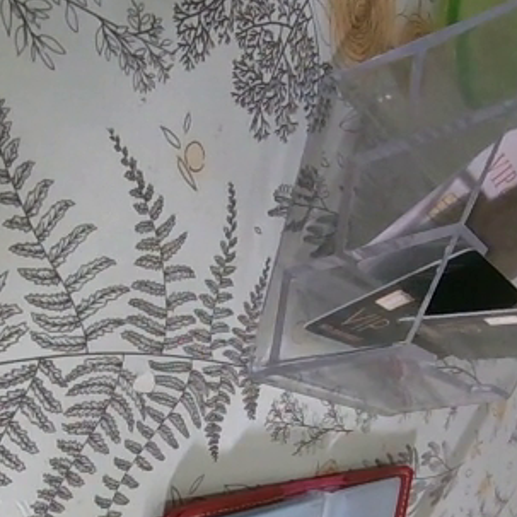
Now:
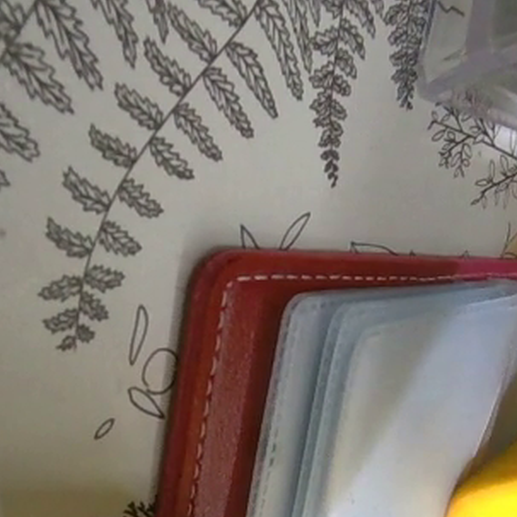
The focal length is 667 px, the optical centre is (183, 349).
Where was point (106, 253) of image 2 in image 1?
[115, 505]
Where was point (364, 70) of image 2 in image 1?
[230, 408]
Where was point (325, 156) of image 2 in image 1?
[211, 448]
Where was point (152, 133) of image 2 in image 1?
[137, 455]
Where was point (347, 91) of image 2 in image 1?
[221, 419]
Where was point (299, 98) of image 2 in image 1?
[199, 427]
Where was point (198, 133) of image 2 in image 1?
[155, 451]
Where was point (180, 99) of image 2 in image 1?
[148, 440]
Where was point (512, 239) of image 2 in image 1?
[321, 468]
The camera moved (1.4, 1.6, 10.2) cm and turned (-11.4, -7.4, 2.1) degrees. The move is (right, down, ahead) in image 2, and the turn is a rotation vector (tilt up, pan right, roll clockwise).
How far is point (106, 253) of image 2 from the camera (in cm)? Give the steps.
Same point in image 1: (115, 505)
Lens distortion: small
With the camera's turn undone = (115, 505) rotated by (11.4, 7.4, -2.1) degrees = (205, 370)
Disparity in y = 370 − 253 = 117 px
Pixels from centre = 370 − 349 = 21 px
Depth = (focal length × move down − pixels from centre × move ahead) ÷ disparity = (667 × 1.6 − 21 × 10.2) ÷ 117 = (1067.2 − 214.2) ÷ 117 = 853 ÷ 117 = 7.3 cm
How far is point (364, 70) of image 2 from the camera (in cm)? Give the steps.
Same point in image 1: (230, 408)
Lens distortion: small
With the camera's turn undone = (230, 408) rotated by (11.4, 7.4, -2.1) degrees = (318, 271)
Disparity in y = 271 − 70 = 201 px
Pixels from centre = 271 − 349 = -78 px
Depth = (focal length × move down − pixels from centre × move ahead) ÷ disparity = (667 × 1.6 − (-78) × 10.2) ÷ 201 = (1067.2 − (-795.6)) ÷ 201 = 1862.8 ÷ 201 = 9.3 cm
